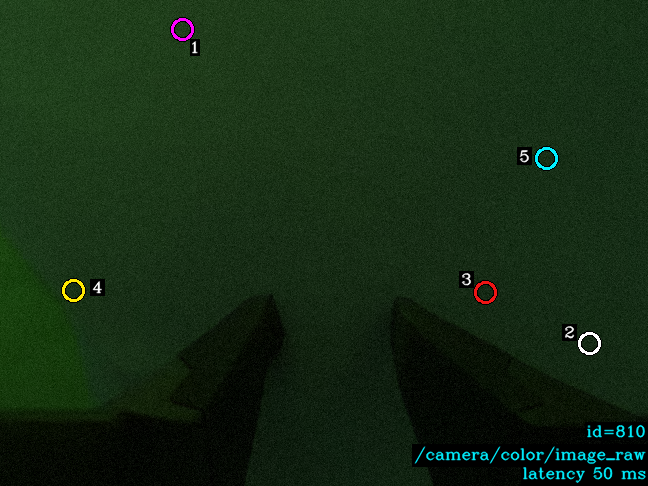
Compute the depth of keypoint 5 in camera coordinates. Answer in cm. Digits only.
12.5

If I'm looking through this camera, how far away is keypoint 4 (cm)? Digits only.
10.0

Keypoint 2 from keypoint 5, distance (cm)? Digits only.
5.1

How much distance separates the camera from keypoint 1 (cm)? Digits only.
11.1

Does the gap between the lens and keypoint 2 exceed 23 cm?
No

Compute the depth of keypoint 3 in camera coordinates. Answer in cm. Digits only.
11.8

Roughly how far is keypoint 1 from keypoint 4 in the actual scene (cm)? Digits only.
7.2

